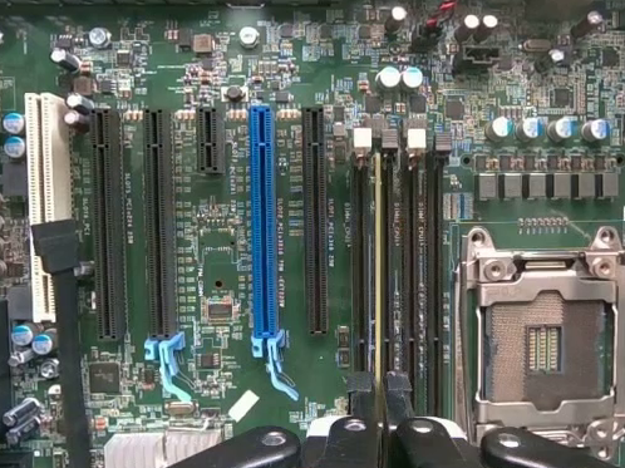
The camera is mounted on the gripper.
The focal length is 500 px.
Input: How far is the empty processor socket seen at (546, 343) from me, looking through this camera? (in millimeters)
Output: about 203 millimeters
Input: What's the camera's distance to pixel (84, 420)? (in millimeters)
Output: about 206 millimeters
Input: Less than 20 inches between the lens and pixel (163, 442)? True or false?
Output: true
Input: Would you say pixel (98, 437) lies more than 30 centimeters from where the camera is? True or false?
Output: false
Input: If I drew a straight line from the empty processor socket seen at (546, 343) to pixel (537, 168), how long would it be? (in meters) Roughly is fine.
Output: about 0.07 meters
